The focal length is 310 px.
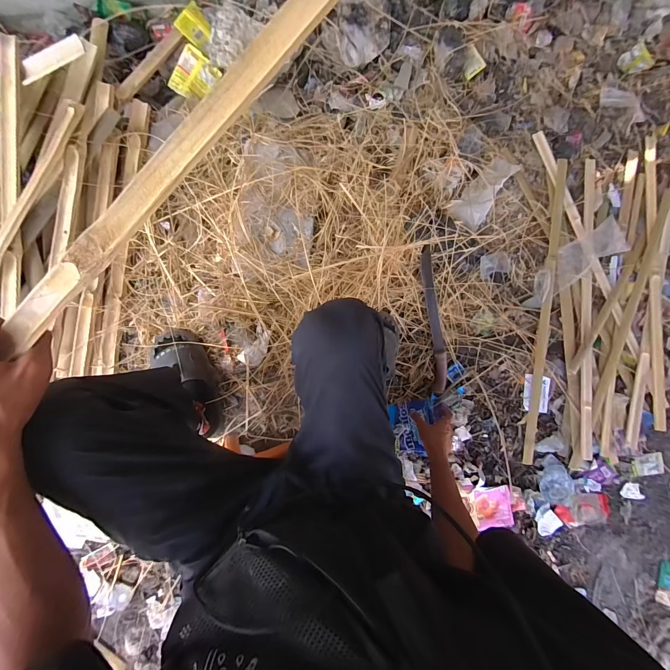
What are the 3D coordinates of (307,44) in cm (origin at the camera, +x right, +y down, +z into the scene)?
(-7.6, -80.3, 86.1)

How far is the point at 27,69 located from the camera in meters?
0.67

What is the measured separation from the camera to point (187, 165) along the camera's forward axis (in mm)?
301

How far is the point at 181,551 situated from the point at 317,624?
27.9 cm

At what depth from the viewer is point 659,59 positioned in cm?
103.8

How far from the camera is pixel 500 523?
0.86 metres

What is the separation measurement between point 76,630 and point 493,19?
1.67 m

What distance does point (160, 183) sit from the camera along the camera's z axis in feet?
0.99

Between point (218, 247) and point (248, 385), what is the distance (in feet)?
1.19

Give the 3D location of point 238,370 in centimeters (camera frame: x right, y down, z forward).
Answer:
(-25.4, 9.3, 82.2)

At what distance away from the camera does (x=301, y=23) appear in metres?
0.30

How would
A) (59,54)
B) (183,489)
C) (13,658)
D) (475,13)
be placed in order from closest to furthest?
1. (13,658)
2. (183,489)
3. (59,54)
4. (475,13)

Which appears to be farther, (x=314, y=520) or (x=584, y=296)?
(x=584, y=296)

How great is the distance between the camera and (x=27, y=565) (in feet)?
0.98

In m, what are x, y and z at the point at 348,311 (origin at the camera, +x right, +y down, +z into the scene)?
(0.017, -0.030, 0.393)

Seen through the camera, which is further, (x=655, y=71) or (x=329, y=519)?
(x=655, y=71)

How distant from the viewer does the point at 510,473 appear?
34.26 inches

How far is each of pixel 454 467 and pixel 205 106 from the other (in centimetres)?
92.1

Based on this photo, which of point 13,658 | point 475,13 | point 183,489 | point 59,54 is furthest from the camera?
point 475,13

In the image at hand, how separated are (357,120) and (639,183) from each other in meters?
0.90

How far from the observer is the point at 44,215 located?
2.324 feet

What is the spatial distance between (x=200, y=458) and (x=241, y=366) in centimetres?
38.2

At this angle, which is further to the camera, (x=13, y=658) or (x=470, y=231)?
(x=470, y=231)
